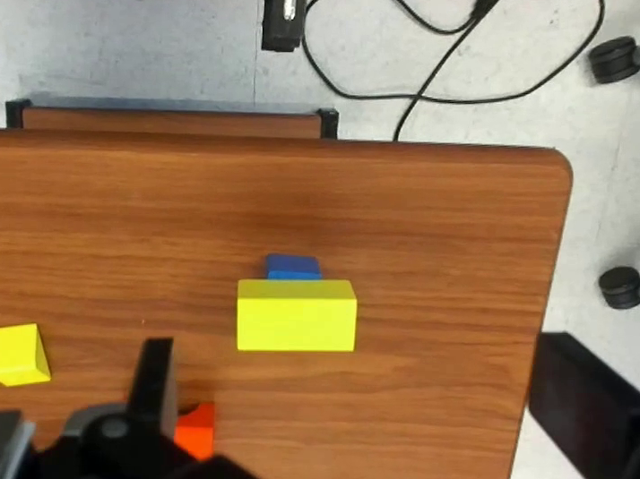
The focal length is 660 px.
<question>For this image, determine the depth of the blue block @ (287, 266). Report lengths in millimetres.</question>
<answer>Roughly 368 millimetres from the viewpoint.</answer>
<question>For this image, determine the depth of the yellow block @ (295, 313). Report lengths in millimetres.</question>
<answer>Roughly 326 millimetres from the viewpoint.</answer>
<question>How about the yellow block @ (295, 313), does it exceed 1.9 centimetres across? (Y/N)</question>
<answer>Y</answer>
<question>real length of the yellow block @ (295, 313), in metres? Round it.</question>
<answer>Somewhere around 0.06 metres.</answer>
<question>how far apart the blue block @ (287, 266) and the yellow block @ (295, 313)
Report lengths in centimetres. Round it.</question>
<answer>Straight line: 5 centimetres.</answer>
